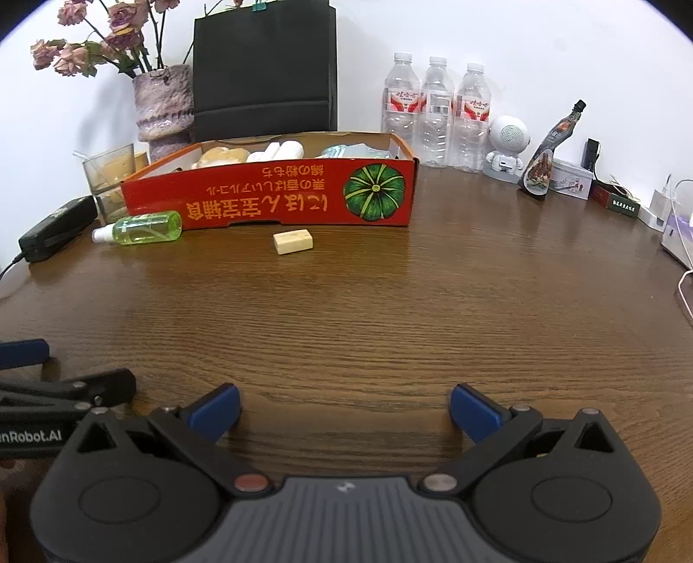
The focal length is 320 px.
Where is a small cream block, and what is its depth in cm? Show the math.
Pixel: (293, 241)
Edges: (274, 245), (312, 238)
Apparent size = √((312 − 274)² + (245 − 238)²) = 39 px
Physical size ≈ 3.3 cm
Depth = focal length × physical size ÷ apparent size = 320 × 3.3 ÷ 39 = 27.1 cm
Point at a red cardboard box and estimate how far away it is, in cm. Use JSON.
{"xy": [269, 199], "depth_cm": 29.8}
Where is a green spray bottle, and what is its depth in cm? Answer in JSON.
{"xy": [143, 228], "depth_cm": 28.5}
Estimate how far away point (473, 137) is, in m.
0.518
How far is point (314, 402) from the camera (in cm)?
15.5
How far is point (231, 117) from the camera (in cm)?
46.2
